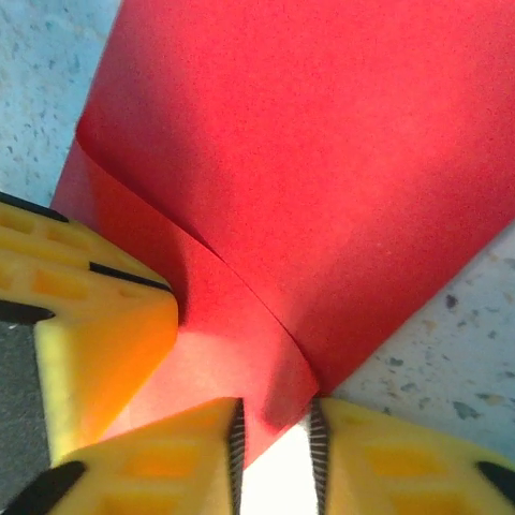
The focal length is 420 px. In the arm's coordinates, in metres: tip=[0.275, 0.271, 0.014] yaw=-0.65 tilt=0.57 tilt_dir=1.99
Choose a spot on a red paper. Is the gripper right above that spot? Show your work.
Red paper: at (338, 149)
Spot straight below the gripper: (286, 409)
Gap right in the image ≈ 0.011 m
Gap up in the image ≈ 0.058 m
Image right, in the arm's axes = (cos(yaw), sin(yaw)) = (cos(-0.65), sin(-0.65)) = (0.796, -0.605)
Image up, in the arm's axes = (-sin(yaw), cos(yaw)) = (0.605, 0.796)
Move = gap right × image right + gap up × image up = 0.011 × (0.796, -0.605) + 0.058 × (0.605, 0.796) = (0.044, 0.040) m
Target = tip + move = (0.275, 0.271) + (0.044, 0.040) = (0.319, 0.311) m
Distance to move = √(0.044² + 0.040²) = 0.059 m
Lined up (within 0.02 m)? 0.059 ≥ 0.02, so no
